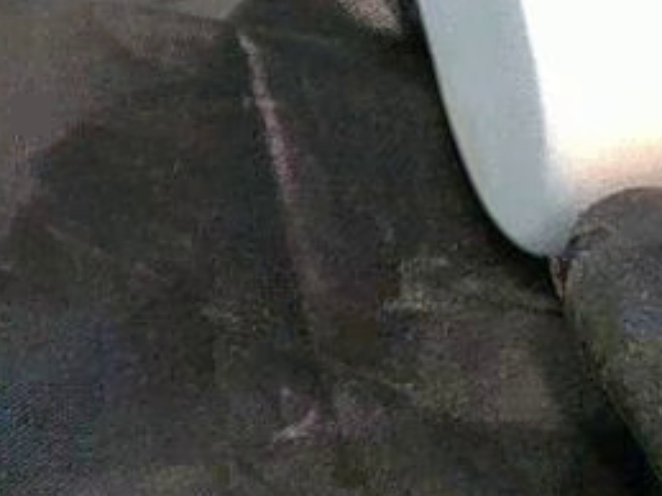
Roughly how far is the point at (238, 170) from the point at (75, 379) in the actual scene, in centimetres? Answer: The 3D distance between the point at (238, 170) and the point at (75, 379) comes to 4.1 centimeters.
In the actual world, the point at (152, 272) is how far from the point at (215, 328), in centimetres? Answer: The point at (215, 328) lies at a distance from the point at (152, 272) of about 1.3 centimeters.
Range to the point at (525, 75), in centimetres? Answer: From the viewpoint of this photo, the point at (525, 75) is 11.8 centimeters away.
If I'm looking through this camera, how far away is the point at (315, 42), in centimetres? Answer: In this image, the depth of the point at (315, 42) is roughly 16.7 centimeters.
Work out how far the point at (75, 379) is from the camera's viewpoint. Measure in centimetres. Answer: From the viewpoint of this photo, the point at (75, 379) is 11.9 centimeters away.
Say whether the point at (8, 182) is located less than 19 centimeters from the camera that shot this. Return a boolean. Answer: True
